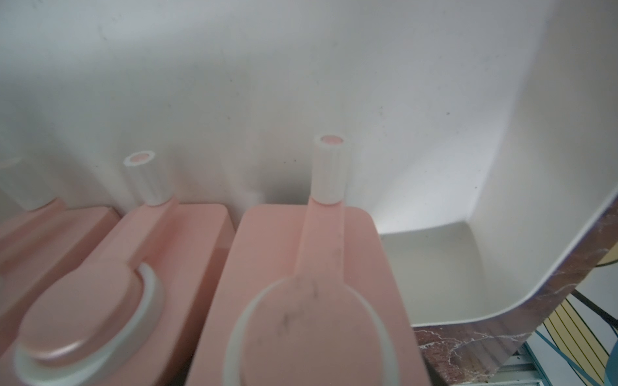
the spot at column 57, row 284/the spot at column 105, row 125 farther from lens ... The spot at column 105, row 125.
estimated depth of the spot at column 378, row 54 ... 8 cm.
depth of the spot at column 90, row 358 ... 6 cm.
